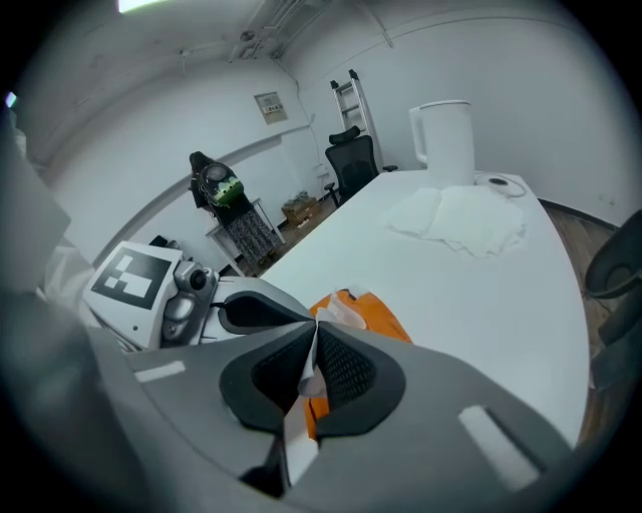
camera-to-spot at [413, 147] distance	1.53 metres.
the spot at [215, 185]/the spot at [241, 255] closer to camera	The spot at [215, 185].
the spot at [304, 137] camera range	2.24 metres.
the spot at [293, 175] depth	2.38 metres.
